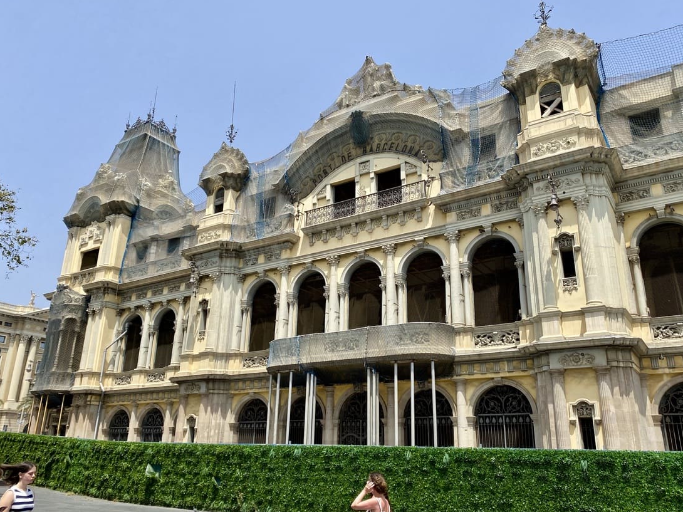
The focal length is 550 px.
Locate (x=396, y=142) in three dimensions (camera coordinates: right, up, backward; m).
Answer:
(2.37, 4.85, -23.64)

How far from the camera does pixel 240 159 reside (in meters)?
27.7

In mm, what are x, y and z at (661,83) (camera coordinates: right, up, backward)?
(11190, 6050, -19146)

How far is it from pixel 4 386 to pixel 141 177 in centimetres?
3926

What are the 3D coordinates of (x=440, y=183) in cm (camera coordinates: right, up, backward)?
(386, 284, -2154)

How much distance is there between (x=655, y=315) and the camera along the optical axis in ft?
57.0

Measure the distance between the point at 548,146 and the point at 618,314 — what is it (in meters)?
5.97

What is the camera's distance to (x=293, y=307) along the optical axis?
23.7m

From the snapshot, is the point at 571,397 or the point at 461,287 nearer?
the point at 571,397

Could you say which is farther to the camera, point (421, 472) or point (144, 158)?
point (144, 158)

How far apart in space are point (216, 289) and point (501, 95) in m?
14.8

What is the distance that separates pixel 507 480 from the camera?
12.1 metres

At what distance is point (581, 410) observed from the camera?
1534 cm

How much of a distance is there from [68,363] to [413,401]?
71.5ft

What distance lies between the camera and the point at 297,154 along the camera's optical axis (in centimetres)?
2576

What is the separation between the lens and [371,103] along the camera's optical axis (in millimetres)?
24159

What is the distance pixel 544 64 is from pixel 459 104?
4085 mm

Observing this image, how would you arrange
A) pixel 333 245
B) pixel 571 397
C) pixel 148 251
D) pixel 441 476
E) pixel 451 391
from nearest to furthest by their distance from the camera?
pixel 441 476 < pixel 571 397 < pixel 451 391 < pixel 333 245 < pixel 148 251

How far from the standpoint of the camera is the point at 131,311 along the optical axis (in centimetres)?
3087

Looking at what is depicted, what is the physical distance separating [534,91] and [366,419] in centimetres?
1312

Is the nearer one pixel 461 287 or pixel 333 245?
pixel 461 287

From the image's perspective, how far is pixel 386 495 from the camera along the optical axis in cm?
659

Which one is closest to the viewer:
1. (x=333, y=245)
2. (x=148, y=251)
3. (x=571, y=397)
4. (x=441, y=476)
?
(x=441, y=476)
